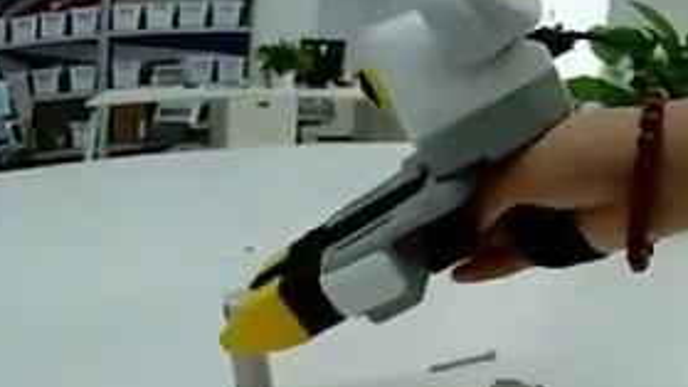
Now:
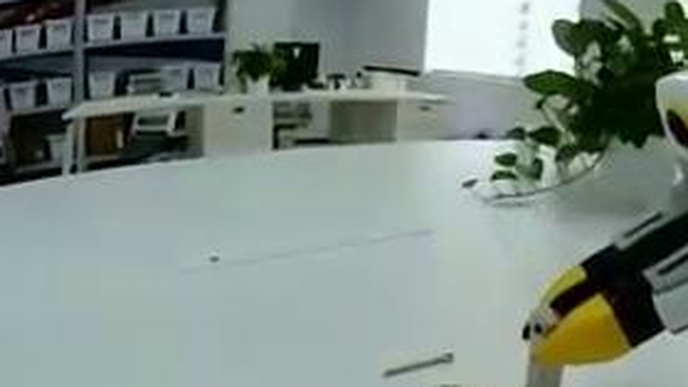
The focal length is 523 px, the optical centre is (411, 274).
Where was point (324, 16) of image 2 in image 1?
[351, 14]
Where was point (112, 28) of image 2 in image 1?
[138, 18]
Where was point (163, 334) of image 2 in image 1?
[201, 321]
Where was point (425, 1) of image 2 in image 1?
hidden
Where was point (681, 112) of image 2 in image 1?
moved
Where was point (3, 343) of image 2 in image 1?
[32, 324]
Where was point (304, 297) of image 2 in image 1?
hidden
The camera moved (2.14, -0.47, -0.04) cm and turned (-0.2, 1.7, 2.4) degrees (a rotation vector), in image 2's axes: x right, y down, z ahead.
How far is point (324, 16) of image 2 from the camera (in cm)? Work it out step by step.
Match in image 1: (351, 14)
Lens distortion: too large to triangulate
Depth by eye ~ 519.0 cm
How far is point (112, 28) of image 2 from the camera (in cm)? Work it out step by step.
Match in image 1: (138, 18)
Lens distortion: too large to triangulate
Depth by eye ~ 401.4 cm
